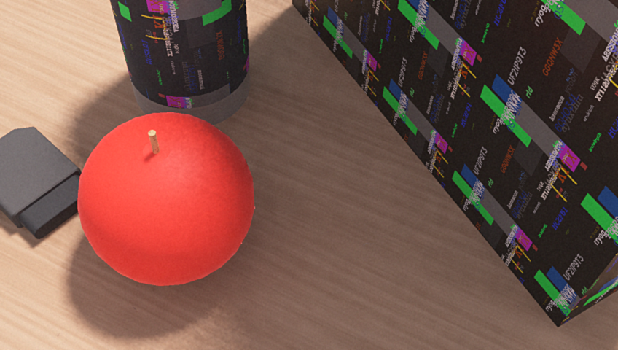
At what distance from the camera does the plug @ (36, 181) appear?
29.6 centimeters

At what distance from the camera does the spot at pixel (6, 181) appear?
29.6 centimeters

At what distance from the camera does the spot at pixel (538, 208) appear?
25.5 centimeters

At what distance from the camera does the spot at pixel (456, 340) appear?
27.4 centimeters

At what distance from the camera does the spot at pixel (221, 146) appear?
25.7 centimeters

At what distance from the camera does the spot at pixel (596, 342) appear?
27.5 centimeters

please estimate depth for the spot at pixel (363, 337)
27.3 centimeters

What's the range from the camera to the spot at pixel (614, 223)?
22.3 centimeters

